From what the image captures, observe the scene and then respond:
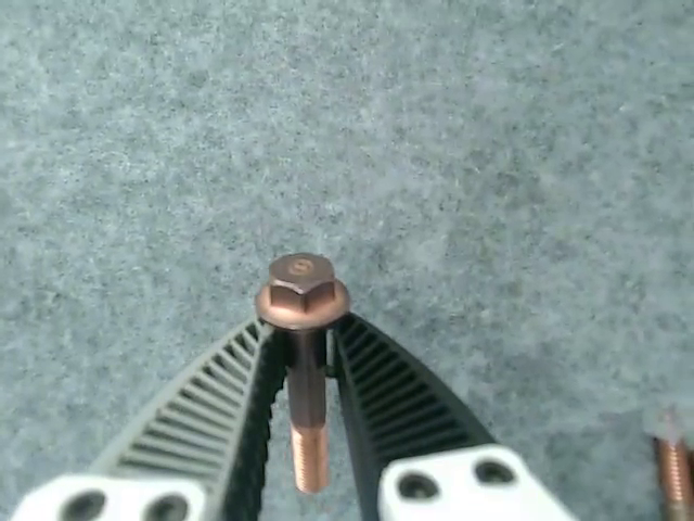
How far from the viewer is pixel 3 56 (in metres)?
0.184

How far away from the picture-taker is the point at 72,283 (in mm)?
167

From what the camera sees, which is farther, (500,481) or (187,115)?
(187,115)

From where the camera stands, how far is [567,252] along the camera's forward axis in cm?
18.2

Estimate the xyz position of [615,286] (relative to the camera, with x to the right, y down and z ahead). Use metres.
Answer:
(0.098, 0.009, 0.180)

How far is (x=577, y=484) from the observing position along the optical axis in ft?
0.532

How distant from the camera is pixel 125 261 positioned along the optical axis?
0.170 metres

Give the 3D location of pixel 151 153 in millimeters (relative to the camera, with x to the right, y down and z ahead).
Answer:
(-71, -40, 179)

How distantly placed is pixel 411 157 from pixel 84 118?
0.400 feet

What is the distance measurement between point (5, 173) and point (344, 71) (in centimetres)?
12.9

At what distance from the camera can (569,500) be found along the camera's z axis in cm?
16.1

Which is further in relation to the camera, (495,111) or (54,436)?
(495,111)

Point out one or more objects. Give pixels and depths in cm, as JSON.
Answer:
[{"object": "copper-coloured bolt", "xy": [304, 375], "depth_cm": 11.2}]

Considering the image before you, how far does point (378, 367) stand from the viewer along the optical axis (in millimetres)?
100

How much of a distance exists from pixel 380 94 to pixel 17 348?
15.5cm

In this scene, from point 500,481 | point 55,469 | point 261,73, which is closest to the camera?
point 500,481

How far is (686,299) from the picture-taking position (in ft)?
0.590

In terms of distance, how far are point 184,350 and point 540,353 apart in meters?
0.123
